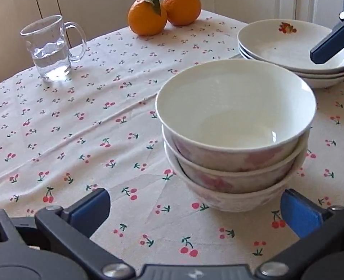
closer: the spot at pixel x=16, y=21 or the spot at pixel x=54, y=96:
The spot at pixel x=54, y=96
the spot at pixel x=312, y=6 depth estimate:
84.9 cm
larger camera distance the spot at pixel x=65, y=233 or the spot at pixel x=85, y=191:
The spot at pixel x=85, y=191
Euclidean distance the spot at pixel x=265, y=4 to the spot at pixel x=85, y=191:
112.7 cm
distance between the spot at pixel x=65, y=233 and the spot at pixel x=312, y=6:
110.7 cm
the spot at pixel x=113, y=19 depth estimate:
118.1 cm
